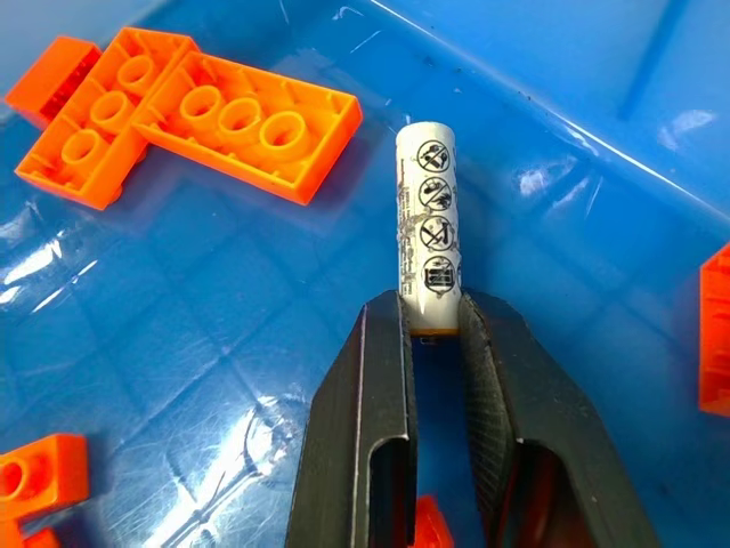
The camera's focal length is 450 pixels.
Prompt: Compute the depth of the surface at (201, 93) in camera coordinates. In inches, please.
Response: ~5.3in

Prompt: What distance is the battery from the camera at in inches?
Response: ~3.9in

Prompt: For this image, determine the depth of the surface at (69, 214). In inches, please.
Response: ~5.7in

